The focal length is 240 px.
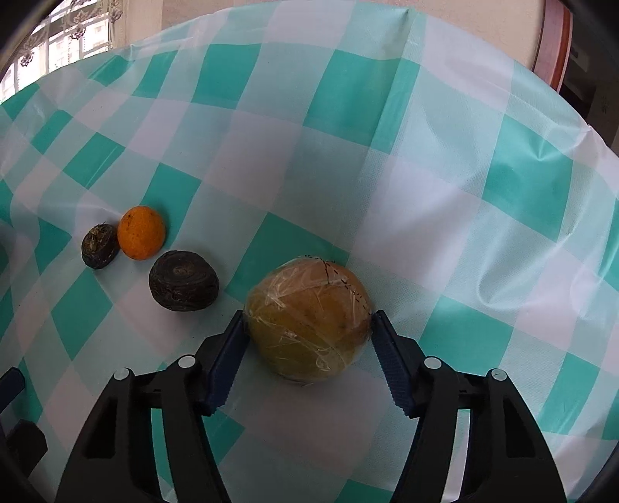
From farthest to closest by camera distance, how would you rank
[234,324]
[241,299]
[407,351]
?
[241,299] > [234,324] > [407,351]

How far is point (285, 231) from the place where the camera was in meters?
0.142

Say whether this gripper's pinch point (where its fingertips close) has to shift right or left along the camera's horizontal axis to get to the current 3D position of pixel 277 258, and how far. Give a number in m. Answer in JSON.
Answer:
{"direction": "left", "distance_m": 0.021}

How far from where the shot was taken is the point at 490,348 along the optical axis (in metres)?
0.102

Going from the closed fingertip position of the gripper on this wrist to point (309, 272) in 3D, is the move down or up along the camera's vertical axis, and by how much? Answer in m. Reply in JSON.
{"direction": "up", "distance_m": 0.029}

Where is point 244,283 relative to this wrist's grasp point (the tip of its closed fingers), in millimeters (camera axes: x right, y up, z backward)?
(-41, 21, -8)

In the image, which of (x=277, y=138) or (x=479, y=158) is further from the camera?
(x=277, y=138)

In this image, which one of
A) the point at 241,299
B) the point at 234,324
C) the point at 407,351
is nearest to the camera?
the point at 407,351

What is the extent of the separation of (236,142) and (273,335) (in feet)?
0.415

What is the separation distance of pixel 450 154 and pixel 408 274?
2.75 inches

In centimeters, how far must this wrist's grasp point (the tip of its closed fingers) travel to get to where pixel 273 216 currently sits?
6.7

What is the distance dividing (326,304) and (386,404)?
0.065m

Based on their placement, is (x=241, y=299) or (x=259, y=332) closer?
(x=259, y=332)

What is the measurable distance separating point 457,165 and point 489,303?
0.265ft

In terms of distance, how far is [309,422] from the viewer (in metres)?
0.097

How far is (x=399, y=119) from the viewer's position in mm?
102

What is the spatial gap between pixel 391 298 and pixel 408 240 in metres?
0.033

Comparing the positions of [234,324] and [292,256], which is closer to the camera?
[234,324]

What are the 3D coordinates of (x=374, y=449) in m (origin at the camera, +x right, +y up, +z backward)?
(0.032, -0.097, -0.088)

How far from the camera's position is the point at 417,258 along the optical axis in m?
0.121

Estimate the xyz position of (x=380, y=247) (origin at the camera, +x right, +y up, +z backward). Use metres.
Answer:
(0.038, 0.005, -0.127)

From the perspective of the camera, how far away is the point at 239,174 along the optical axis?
0.147 metres

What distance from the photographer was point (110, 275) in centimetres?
13.1

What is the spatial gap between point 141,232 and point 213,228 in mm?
51

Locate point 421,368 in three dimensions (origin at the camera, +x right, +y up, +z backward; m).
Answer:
(0.039, -0.039, -0.071)

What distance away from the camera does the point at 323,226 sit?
5.34 inches

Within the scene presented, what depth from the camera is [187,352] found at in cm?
11.1
